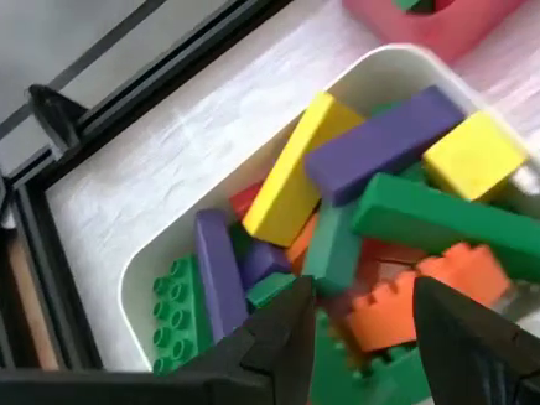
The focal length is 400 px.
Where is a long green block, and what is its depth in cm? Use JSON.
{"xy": [335, 243], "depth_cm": 17.5}
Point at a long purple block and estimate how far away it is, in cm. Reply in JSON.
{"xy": [384, 144], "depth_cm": 17.8}
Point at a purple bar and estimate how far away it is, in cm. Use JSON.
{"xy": [264, 261], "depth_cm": 20.0}
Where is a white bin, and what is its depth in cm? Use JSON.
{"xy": [399, 68], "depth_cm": 19.5}
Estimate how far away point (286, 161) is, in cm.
19.4
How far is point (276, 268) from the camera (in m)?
0.201
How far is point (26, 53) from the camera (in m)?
1.694
